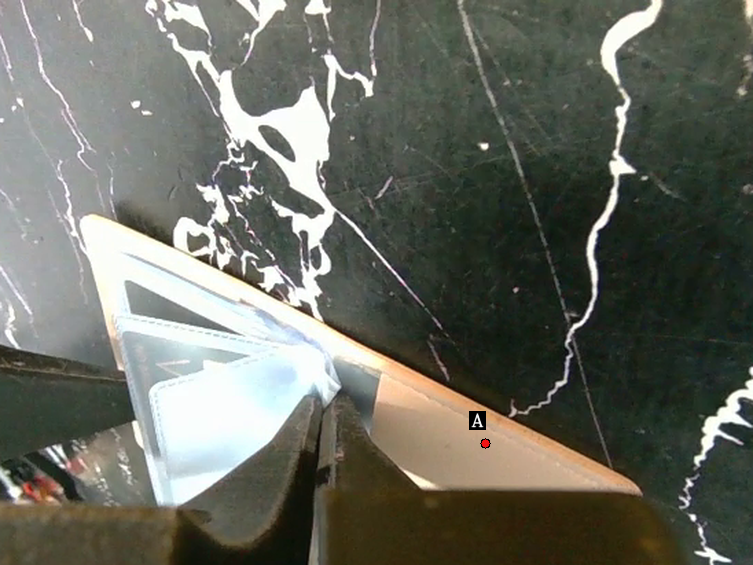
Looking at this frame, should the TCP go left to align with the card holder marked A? no
